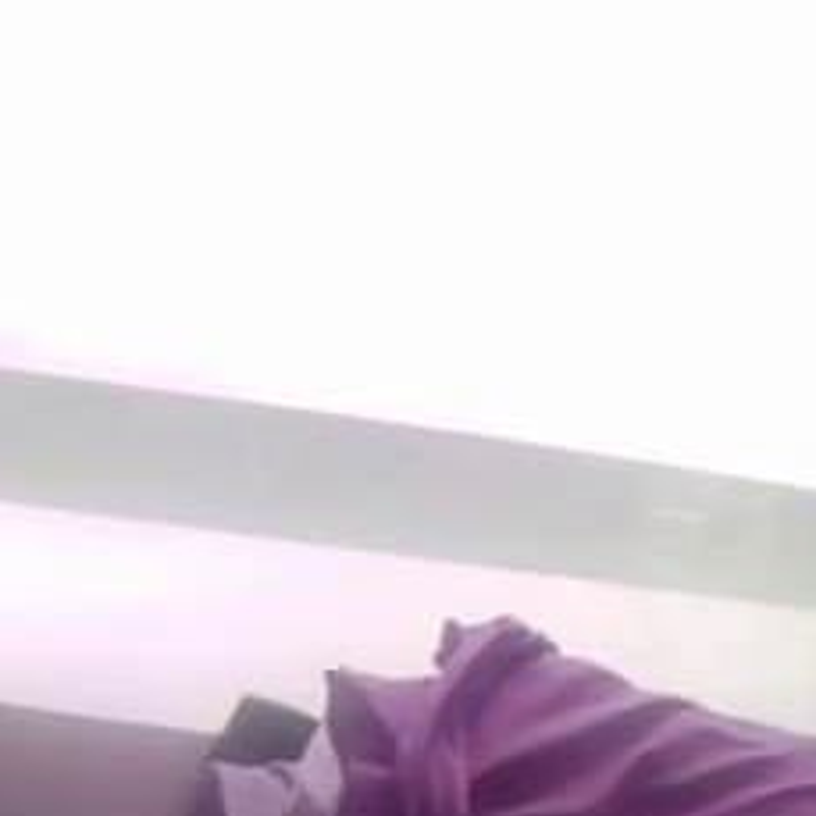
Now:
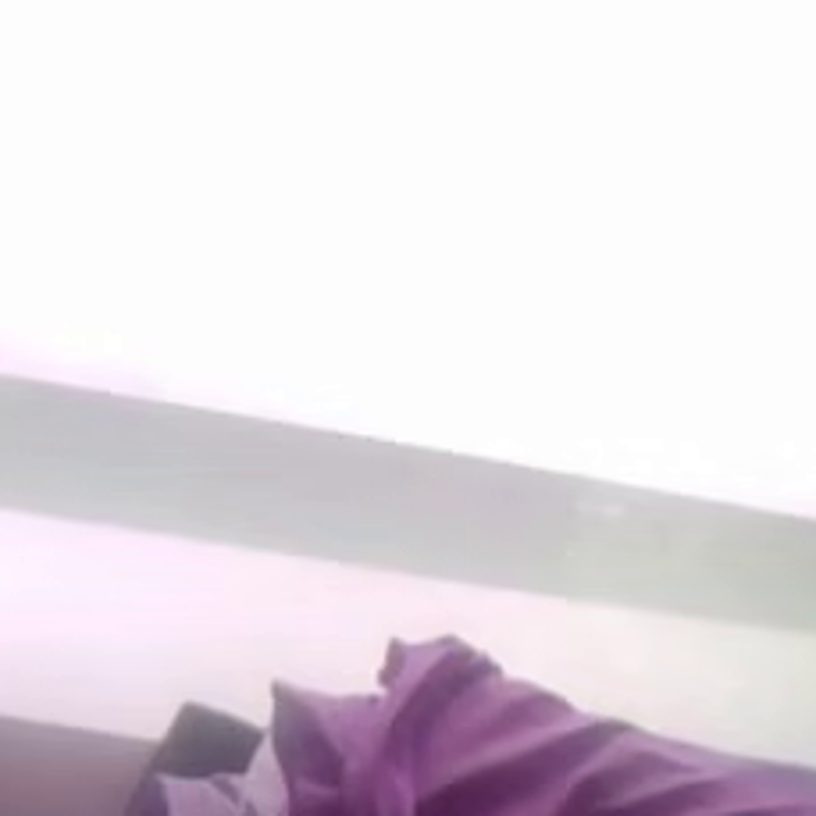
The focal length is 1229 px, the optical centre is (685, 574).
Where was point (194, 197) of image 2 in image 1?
[240, 190]
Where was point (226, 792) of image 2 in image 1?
[281, 779]
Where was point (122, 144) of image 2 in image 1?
[167, 140]
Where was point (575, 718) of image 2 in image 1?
[633, 695]
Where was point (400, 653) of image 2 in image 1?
[456, 635]
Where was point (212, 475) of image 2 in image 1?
[268, 470]
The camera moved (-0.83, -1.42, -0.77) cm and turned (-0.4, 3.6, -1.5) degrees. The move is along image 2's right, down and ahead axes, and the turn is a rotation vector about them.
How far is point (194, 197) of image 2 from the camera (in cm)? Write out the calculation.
In image 1: (240, 190)
Lens distortion: too large to triangulate
Estimated depth ≈ 56.3 cm
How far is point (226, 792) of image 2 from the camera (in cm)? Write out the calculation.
In image 1: (281, 779)
Lens distortion: too large to triangulate
Estimated depth ≈ 50.9 cm
